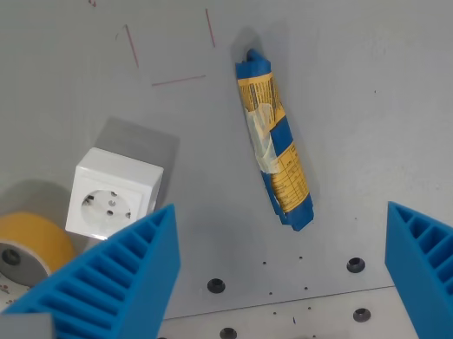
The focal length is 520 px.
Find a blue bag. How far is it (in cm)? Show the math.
Position in the image: (273, 142)
Edges: (246, 54), (300, 230)
Span in the image = √((300 − 246)² + (230 − 54)²) = 184 px
Physical span ≈ 15.5 cm
Distance from the camera = focal length × physical span ÷ span in the image = 520 × 15.5 ÷ 184 = 43.8 cm
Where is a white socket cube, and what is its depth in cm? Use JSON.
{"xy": [113, 192], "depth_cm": 45.2}
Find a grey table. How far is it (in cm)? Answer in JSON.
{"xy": [416, 104], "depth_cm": 44.8}
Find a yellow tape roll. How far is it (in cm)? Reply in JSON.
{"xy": [26, 247], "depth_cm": 44.7}
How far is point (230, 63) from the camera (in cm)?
43.1
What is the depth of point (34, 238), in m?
0.46
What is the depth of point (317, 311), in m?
0.54
